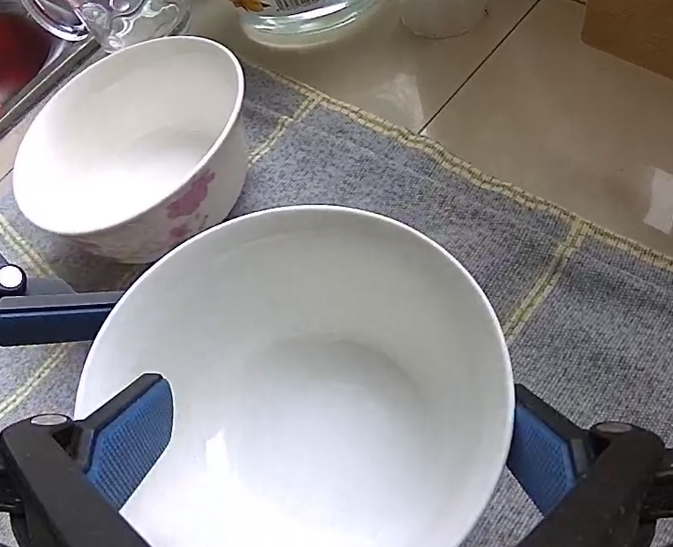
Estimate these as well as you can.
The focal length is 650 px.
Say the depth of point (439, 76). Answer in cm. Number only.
31.1
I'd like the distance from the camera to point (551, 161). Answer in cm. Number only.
26.7
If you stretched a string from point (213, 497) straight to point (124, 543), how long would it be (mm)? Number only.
90
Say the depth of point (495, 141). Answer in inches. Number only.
11.0
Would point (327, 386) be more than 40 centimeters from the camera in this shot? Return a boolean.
False
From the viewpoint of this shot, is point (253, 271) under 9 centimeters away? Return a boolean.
False
